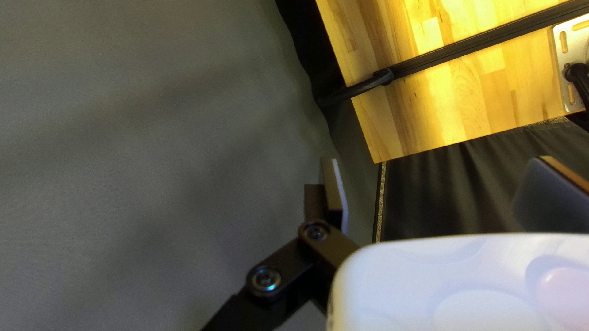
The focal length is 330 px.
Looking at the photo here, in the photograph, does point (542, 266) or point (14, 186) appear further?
point (14, 186)

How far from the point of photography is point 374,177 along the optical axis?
67.5cm

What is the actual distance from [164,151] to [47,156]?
101 mm

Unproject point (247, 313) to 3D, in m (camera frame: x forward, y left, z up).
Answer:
(0.086, 0.013, -0.038)

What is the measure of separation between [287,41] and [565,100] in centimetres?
47.0

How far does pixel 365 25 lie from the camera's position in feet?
1.685

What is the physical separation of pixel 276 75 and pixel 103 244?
39.7 cm

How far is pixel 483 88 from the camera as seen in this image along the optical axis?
1.684ft

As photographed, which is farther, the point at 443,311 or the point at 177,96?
the point at 177,96

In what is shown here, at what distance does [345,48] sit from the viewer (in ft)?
1.760

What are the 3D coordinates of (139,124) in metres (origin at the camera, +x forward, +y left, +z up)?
(0.312, 0.148, 0.044)

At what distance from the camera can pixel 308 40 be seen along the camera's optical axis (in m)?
0.593

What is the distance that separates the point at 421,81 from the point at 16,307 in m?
0.552

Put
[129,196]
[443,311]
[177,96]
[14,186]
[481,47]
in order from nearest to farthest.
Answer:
[443,311], [14,186], [129,196], [177,96], [481,47]

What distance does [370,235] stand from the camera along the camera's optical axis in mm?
640

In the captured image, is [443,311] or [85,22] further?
[85,22]

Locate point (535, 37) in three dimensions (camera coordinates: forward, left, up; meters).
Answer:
(0.465, -0.344, 0.190)

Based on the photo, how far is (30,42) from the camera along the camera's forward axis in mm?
256

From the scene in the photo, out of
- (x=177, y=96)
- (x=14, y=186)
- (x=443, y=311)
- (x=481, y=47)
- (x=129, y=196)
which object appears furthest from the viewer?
(x=481, y=47)

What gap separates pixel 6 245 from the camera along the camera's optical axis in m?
0.205

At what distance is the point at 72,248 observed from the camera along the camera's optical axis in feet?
0.766

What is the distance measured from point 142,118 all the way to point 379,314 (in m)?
0.311

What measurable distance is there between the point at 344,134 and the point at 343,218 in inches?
22.01
